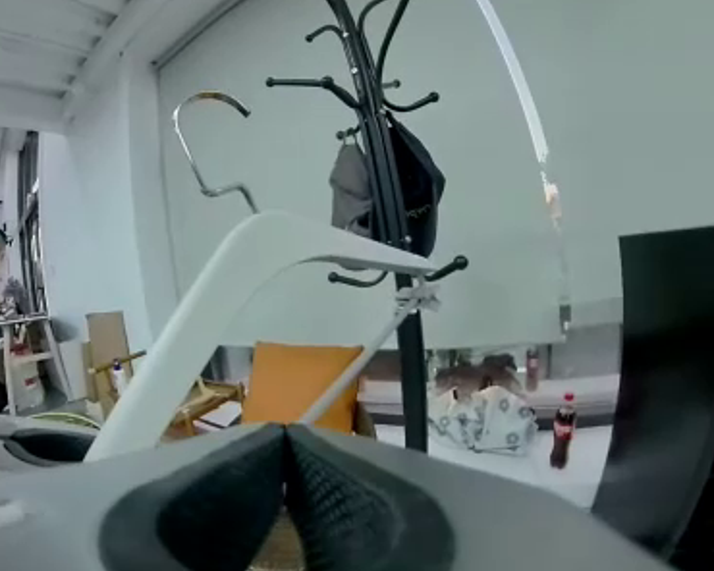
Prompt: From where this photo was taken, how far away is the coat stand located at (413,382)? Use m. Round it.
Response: From where the picture was taken, the coat stand located at (413,382) is about 0.55 m away.

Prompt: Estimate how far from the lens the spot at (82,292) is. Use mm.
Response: The spot at (82,292) is at a depth of 1641 mm.

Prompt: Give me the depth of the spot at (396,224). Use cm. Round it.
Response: From the viewpoint of this photo, the spot at (396,224) is 54 cm away.

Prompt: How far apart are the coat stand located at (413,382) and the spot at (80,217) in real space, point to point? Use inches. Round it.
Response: The distance from the coat stand located at (413,382) to the spot at (80,217) is 99 in.

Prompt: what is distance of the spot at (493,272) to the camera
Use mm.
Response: The range from the camera to the spot at (493,272) is 907 mm.

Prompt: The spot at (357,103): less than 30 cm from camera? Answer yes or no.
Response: no

